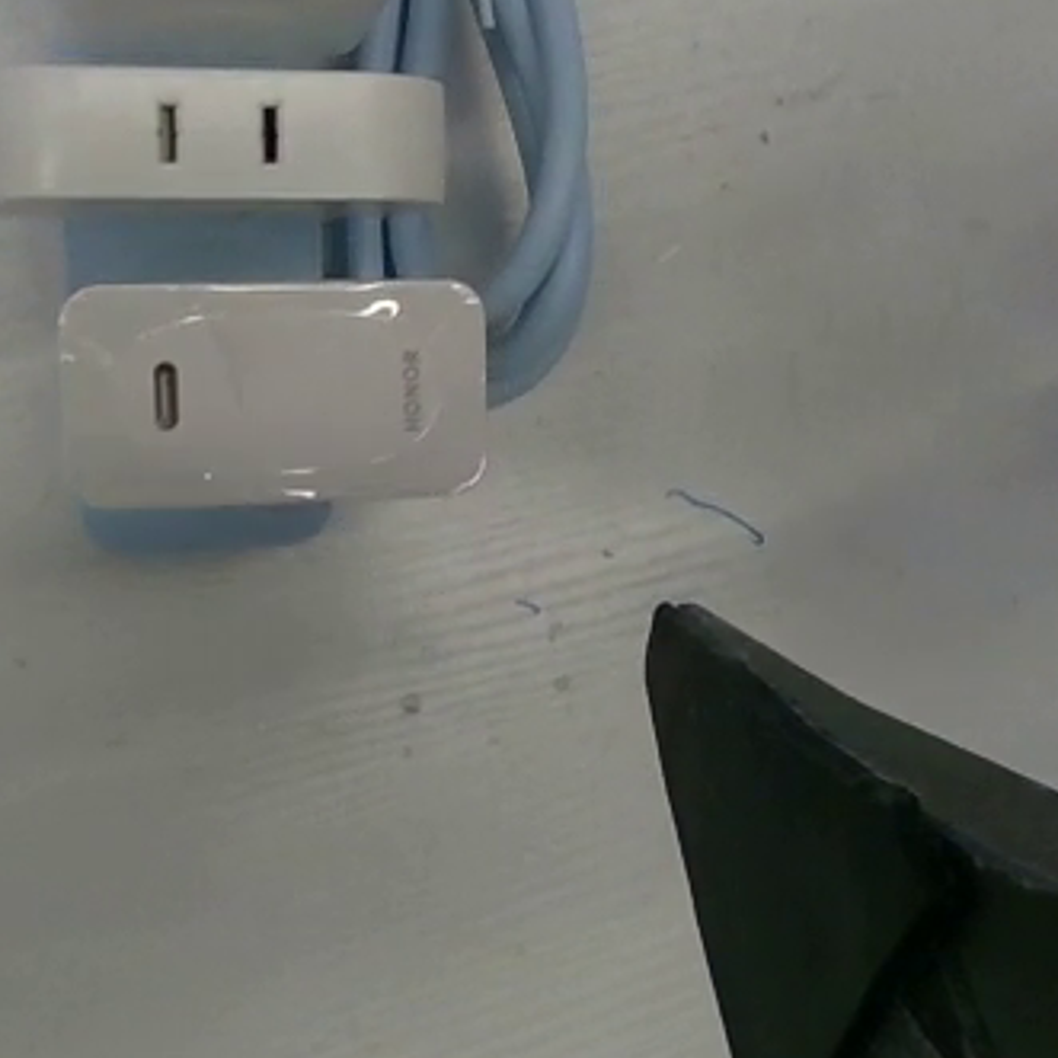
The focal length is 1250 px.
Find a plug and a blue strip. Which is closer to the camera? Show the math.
Plug: at (305, 391), depth ≈ 15.9 cm
Blue strip: at (113, 241), depth ≈ 21.5 cm
Depths: 15.9 < 21.5
Answer: plug
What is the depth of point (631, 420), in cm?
25.4
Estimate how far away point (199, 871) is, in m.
0.24
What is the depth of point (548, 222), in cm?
20.6
